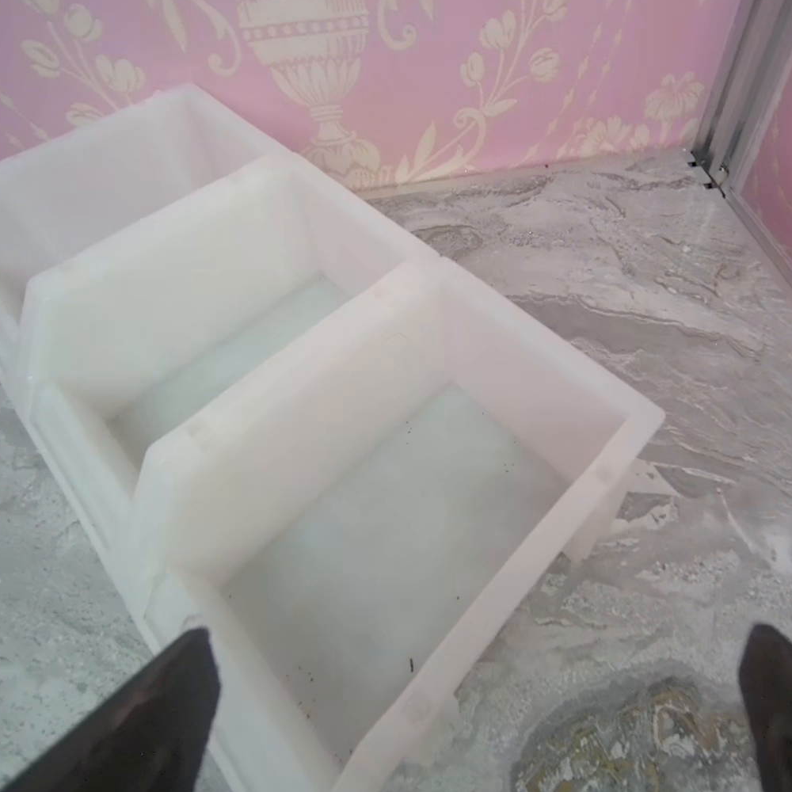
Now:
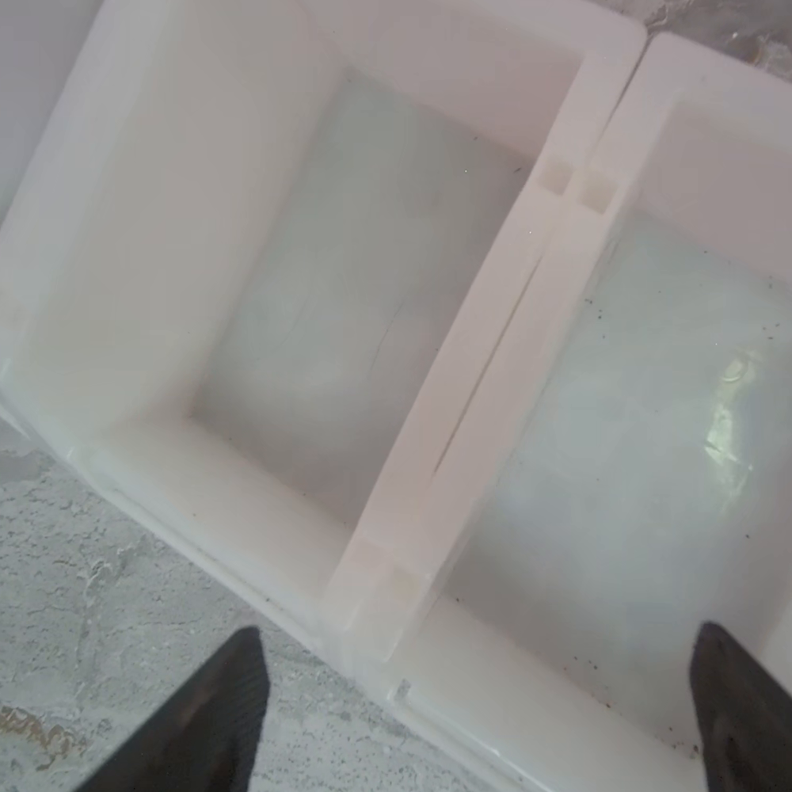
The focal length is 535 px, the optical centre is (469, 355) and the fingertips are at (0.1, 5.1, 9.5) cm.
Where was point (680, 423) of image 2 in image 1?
[432, 510]
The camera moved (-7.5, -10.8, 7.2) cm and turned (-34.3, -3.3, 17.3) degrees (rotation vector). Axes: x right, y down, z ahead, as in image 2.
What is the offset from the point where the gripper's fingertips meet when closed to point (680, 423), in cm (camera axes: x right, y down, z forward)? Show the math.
Same point in image 1: (432, 510)
Lens distortion: small
With the camera's turn undone = (432, 510) rotated by (34.3, 3.3, -17.3) degrees = (462, 184)
Parallax in y = 184 - 423 = -239 px
Pixels from centre = 184 - 355 = -171 px
Depth = (focal length * move down - pixels from centre * move ahead) / parallax = (535 * (-10.8) - (-171) * 7.2) / (-239) = (-5778 - (-1231.2)) / (-239) = -4546.8 / (-239) = 19.0 cm
Right of the camera: about 7.5 cm
Down from the camera: about 2.2 cm
From the fingertips = (right, down, depth) - fingertips = (7.5, 2.2, 19.0) - (0.1, 5.1, 9.5) = (7.4, -2.9, 9.5) cm
Between the fingers? no
